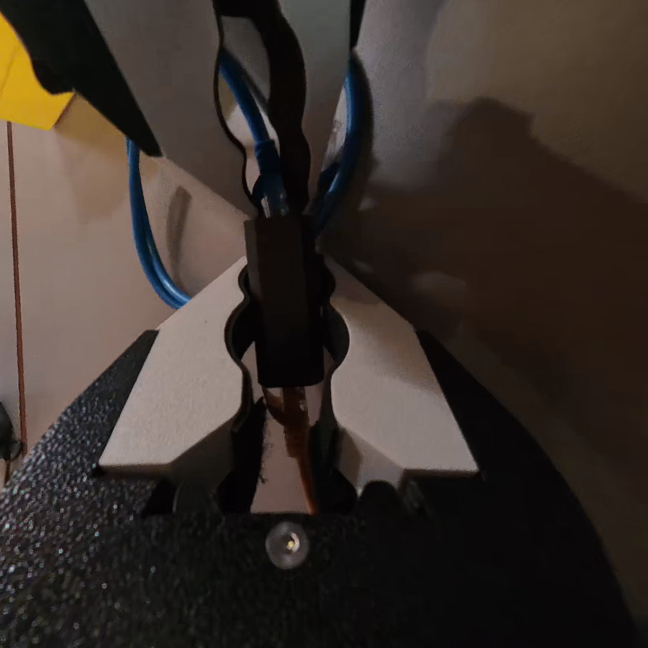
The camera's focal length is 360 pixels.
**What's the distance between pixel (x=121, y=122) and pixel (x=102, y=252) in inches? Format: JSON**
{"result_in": 9.4}

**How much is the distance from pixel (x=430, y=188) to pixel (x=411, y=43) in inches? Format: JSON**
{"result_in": 2.3}

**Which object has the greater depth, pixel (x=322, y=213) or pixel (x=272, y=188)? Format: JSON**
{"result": "pixel (x=322, y=213)"}

